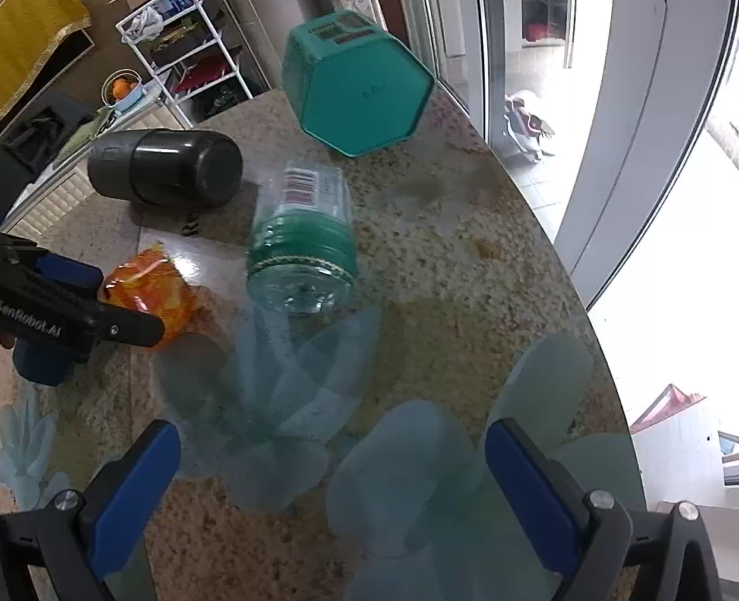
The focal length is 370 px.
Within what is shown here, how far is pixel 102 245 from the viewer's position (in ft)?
1.055

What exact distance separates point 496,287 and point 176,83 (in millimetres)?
1714

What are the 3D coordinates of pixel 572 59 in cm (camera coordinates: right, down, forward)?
(100.3, -115.3, 125.9)

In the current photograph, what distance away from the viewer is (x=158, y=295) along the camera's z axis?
0.206 metres

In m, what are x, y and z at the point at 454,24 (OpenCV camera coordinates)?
(0.382, -1.148, 1.169)

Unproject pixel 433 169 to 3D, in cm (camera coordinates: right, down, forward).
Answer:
(5.0, -10.0, 26.4)

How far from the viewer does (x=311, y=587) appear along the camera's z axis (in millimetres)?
159

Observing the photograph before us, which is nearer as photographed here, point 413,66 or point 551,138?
point 413,66

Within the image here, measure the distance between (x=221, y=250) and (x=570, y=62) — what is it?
1869mm

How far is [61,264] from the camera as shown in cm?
19.1

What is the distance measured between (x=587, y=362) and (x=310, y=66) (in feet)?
0.830

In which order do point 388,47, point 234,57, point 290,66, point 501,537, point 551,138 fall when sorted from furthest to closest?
point 234,57 > point 551,138 > point 290,66 > point 388,47 > point 501,537

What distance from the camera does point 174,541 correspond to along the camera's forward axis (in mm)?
181

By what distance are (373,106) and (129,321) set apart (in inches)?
8.58

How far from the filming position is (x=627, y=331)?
835 mm

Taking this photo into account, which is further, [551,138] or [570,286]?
[551,138]

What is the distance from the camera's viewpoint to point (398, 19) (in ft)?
3.668

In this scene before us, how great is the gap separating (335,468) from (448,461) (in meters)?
0.063

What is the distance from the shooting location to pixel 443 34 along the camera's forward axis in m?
1.206

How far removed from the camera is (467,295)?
21.7 cm

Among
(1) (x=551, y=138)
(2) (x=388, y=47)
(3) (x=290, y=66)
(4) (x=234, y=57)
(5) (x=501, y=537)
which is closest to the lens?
(5) (x=501, y=537)

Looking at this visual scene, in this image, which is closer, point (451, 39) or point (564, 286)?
point (564, 286)

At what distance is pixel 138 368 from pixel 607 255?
29.45 inches
